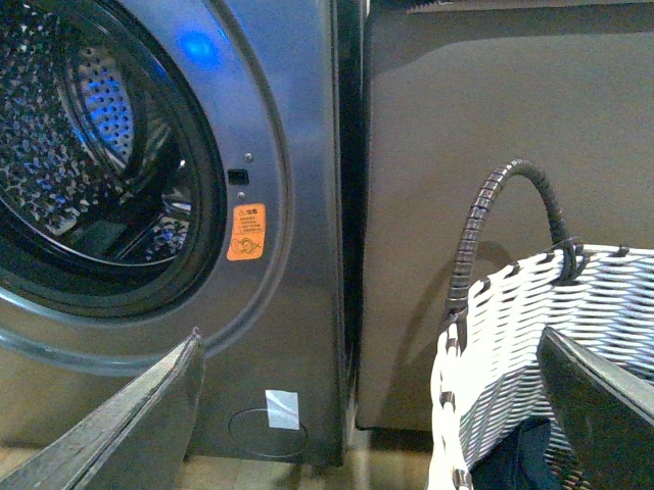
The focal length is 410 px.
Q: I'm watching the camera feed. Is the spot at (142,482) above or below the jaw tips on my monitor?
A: below
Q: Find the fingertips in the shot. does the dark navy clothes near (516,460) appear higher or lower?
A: lower
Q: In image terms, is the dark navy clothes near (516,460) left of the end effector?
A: no
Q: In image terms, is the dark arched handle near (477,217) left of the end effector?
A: no
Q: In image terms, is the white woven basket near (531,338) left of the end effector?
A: no
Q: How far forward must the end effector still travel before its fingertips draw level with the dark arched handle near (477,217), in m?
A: 0.140 m
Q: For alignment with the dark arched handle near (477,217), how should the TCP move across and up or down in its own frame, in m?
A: 0.080 m to the right, then 0.033 m down
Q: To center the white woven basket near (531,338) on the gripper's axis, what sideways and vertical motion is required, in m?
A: 0.170 m to the right, then 0.175 m down
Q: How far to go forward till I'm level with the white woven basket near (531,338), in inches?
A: 7.6 in
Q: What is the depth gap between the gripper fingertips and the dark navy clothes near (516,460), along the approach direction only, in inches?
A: 6.9 in
